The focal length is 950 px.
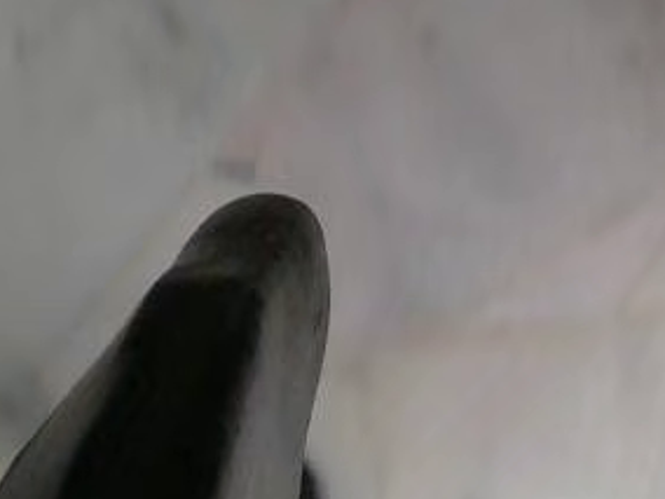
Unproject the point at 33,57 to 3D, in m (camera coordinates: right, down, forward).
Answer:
(-0.241, -0.156, 0.776)

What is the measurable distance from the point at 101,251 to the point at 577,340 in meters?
0.360

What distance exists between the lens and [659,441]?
0.684 m

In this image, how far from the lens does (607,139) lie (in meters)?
0.720

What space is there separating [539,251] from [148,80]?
0.332m

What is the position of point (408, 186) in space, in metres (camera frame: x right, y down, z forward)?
(0.059, -0.048, 0.717)

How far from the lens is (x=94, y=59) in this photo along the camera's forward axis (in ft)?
2.503

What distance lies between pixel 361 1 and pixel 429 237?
0.671 feet

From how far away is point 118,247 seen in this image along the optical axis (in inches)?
28.51

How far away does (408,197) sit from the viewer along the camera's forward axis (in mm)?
715

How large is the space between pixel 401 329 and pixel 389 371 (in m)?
0.032

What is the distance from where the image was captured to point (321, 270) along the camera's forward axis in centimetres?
10.4

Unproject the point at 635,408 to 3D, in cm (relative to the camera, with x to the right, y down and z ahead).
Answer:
(22.2, 11.7, 68.7)

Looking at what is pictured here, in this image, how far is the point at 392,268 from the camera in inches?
27.87

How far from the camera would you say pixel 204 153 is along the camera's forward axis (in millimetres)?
730

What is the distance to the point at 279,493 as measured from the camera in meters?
0.078

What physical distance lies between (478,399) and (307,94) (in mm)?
265
